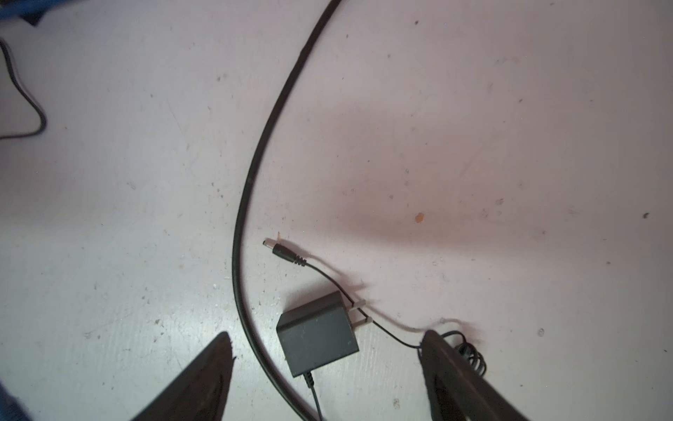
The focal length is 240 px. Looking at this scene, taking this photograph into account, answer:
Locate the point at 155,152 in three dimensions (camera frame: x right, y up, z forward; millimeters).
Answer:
(-130, 42, 183)

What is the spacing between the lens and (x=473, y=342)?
18.3 cm

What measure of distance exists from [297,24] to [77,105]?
18.1 cm

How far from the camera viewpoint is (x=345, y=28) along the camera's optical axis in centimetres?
18.3

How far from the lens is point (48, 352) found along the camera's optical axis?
184 millimetres

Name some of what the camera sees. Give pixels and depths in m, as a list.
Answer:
- adapter (316,335): 0.158 m

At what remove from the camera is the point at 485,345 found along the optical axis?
18.3 cm

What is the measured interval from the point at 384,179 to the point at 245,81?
0.424ft

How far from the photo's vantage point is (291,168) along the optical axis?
18.3 cm

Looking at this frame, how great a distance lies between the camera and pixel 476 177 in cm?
18.4

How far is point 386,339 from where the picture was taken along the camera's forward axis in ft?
0.601

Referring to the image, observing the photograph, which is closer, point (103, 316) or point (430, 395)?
point (430, 395)

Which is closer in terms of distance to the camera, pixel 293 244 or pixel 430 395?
pixel 430 395

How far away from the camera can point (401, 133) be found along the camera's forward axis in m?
0.183

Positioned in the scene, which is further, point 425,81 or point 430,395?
point 425,81

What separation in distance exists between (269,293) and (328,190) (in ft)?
0.288

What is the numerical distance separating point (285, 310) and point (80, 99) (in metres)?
0.221

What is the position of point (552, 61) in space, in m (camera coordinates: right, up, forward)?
(0.179, 0.108, 0.184)
